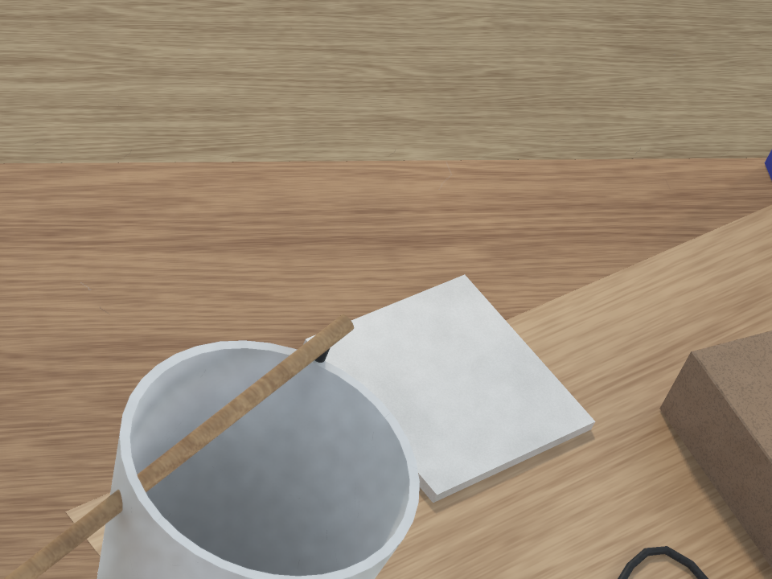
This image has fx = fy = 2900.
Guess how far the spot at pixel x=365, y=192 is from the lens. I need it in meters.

1.42 meters

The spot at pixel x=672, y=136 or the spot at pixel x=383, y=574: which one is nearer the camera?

The spot at pixel x=383, y=574

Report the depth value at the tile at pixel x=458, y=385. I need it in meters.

1.35 meters

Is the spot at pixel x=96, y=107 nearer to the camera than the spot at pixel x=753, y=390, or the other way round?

The spot at pixel x=753, y=390

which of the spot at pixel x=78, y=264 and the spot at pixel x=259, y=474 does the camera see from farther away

The spot at pixel x=78, y=264

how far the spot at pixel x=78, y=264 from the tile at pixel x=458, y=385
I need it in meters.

0.18 meters

